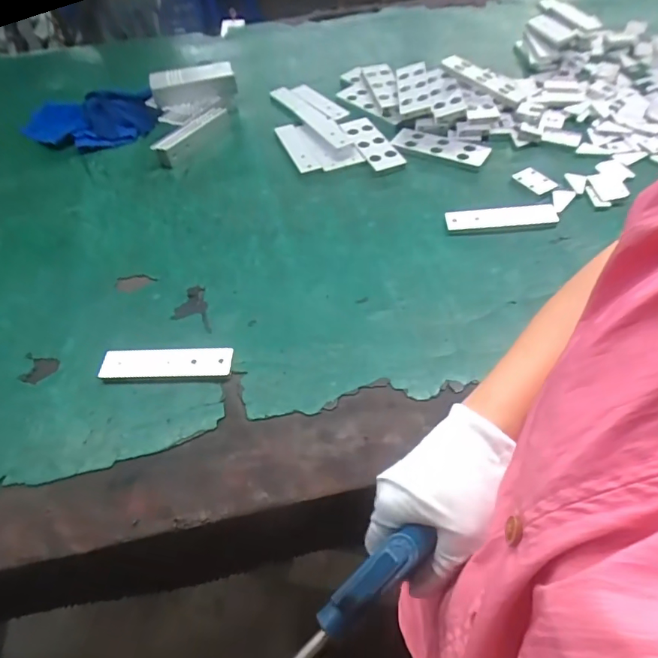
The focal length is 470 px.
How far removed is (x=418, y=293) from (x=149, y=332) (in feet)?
1.152

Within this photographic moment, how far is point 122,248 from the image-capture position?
0.687m

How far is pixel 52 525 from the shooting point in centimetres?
44.7

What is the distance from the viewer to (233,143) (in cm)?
84.9

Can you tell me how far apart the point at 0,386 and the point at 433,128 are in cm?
74.7

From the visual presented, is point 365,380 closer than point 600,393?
No

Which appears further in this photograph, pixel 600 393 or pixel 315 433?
pixel 315 433

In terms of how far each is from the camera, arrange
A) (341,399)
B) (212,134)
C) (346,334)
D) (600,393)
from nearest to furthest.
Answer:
(600,393) → (341,399) → (346,334) → (212,134)

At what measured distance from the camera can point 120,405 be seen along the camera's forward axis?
1.752ft

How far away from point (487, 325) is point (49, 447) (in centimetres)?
52.2

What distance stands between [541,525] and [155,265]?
0.600 metres

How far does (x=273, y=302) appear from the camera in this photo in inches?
24.12

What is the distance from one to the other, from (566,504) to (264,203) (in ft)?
2.118

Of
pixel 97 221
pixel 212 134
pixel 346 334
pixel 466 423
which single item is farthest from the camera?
pixel 212 134

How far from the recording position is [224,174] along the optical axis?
767mm

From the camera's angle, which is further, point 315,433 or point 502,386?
point 315,433

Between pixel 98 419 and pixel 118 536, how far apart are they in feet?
0.458

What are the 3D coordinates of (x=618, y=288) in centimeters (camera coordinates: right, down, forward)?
(14.8, -2.1, 23.9)

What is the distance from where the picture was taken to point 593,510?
17.1 cm

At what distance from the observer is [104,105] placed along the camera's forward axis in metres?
0.879

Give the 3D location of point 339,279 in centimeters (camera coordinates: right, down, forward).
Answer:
(1.4, -6.6, 62.9)

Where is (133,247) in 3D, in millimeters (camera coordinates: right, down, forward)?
(-286, -119, 683)

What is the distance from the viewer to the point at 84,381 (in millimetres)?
553
